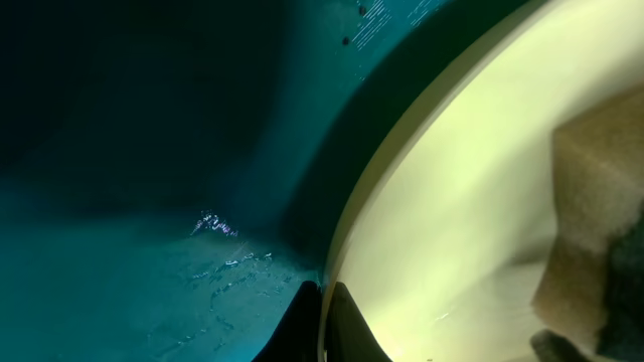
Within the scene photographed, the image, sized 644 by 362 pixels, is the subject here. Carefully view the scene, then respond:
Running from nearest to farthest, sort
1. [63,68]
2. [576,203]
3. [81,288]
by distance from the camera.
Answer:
[63,68] → [81,288] → [576,203]

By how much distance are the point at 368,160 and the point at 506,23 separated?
47 millimetres

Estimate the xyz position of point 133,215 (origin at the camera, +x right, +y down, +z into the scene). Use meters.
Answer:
(-0.048, 0.008, 0.081)

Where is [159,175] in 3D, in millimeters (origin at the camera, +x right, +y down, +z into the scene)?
(-39, -2, 78)

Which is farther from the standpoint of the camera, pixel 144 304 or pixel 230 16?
pixel 144 304

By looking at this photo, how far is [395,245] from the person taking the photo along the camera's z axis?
0.103m

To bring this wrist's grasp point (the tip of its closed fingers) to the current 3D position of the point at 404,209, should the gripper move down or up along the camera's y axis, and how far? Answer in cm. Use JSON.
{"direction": "up", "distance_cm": 2.6}

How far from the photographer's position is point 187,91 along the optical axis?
0.229 ft

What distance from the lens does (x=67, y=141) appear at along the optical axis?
6.9 centimetres

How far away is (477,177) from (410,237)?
0.028 m

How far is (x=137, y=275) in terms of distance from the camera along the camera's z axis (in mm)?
90

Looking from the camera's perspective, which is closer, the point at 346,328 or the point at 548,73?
the point at 346,328

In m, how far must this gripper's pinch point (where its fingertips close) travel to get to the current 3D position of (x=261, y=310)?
0.026

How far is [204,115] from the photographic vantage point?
0.073m

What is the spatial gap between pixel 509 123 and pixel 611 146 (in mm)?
39

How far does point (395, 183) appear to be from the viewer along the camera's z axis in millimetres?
91

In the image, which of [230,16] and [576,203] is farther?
[576,203]

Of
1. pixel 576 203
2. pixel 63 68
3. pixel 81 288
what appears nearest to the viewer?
pixel 63 68

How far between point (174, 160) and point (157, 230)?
21 mm

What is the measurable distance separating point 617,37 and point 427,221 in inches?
2.79

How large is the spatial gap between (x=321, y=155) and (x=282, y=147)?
1.0 cm

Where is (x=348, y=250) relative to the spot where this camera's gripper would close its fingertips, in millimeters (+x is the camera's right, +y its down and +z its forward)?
(8, -13, 2)

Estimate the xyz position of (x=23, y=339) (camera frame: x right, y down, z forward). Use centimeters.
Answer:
(-8.5, 4.4, 9.2)

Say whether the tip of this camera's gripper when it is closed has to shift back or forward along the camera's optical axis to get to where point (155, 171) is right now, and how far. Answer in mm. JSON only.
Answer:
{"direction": "back", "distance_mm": 18}

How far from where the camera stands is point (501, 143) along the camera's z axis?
0.096 metres

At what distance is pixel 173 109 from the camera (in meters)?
0.071

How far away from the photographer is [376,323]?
117mm
